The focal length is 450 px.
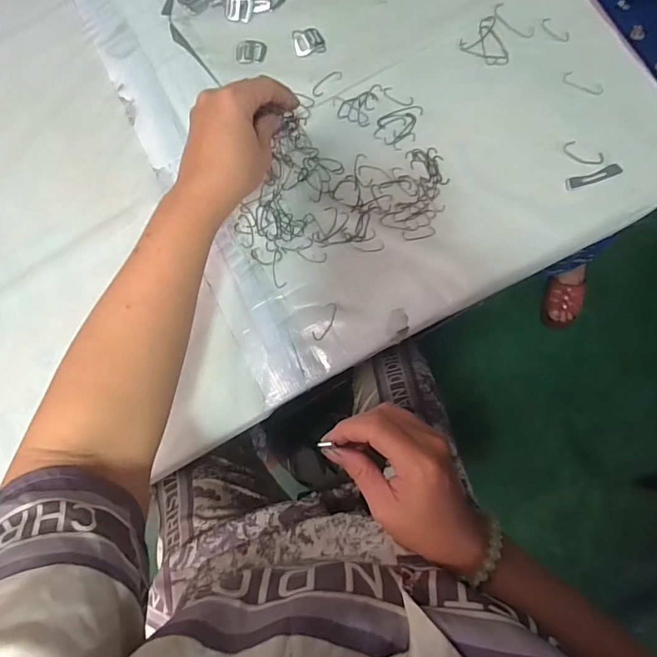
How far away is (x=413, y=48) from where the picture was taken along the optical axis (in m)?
0.48

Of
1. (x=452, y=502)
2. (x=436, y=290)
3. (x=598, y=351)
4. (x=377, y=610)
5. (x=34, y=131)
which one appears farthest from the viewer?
(x=598, y=351)

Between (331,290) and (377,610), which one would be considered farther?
(331,290)

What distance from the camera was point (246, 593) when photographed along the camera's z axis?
10.22 inches

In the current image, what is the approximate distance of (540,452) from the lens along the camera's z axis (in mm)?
1189

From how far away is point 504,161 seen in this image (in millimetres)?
458

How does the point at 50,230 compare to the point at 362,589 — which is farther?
the point at 50,230

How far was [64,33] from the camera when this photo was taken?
510 mm

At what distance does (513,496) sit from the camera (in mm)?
1141

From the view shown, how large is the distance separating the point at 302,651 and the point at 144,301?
224 mm

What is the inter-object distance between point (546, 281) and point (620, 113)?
2.579 feet

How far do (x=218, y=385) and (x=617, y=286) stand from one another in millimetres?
1344

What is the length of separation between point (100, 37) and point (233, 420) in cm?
45.9

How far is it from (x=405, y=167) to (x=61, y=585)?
43.4 cm

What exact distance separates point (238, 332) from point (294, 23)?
350mm

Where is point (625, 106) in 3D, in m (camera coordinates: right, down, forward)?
(0.298, -0.223, 0.450)

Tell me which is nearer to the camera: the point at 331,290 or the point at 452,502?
the point at 452,502

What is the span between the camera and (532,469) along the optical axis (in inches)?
46.16

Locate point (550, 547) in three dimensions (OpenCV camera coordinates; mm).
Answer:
(549, 540, 1123)

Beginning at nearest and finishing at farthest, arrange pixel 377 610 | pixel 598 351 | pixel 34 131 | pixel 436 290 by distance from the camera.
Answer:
pixel 377 610 → pixel 436 290 → pixel 34 131 → pixel 598 351

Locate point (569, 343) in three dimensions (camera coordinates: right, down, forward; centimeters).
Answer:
(65.0, 4.0, 121.6)

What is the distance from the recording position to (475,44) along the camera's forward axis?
1.577 ft

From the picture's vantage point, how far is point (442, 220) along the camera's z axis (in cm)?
45.6
